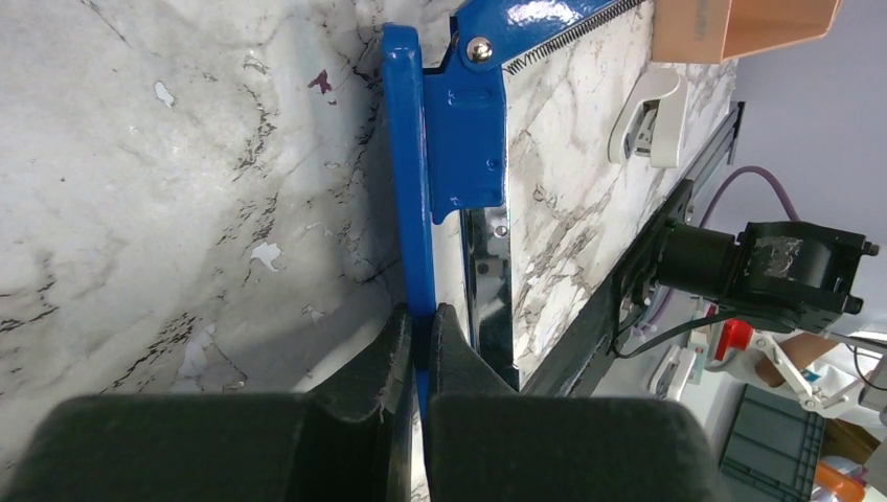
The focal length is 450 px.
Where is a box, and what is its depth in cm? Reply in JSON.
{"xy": [712, 31], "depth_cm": 27.3}
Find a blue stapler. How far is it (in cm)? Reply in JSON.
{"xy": [445, 101], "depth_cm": 11.2}
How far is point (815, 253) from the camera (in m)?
0.344
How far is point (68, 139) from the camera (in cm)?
8.1
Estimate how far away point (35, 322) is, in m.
0.084
